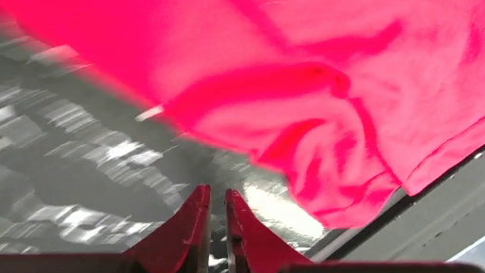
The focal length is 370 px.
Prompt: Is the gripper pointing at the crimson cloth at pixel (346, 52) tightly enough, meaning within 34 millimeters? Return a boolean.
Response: False

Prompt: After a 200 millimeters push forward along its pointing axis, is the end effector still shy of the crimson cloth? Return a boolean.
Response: False

